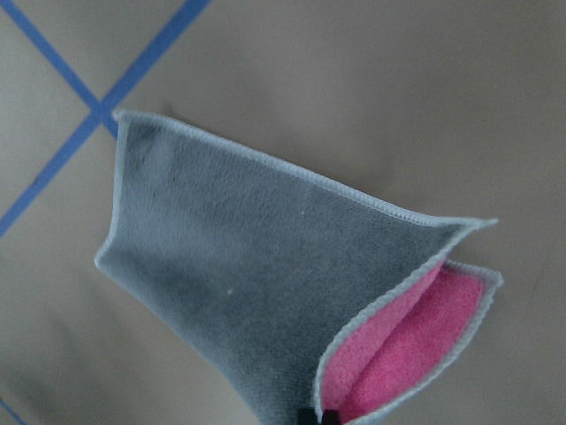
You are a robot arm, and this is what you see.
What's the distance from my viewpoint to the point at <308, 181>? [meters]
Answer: Around 0.231 m
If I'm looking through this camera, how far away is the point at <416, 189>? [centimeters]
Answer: Around 22.3 cm
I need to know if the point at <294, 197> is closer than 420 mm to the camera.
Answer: Yes
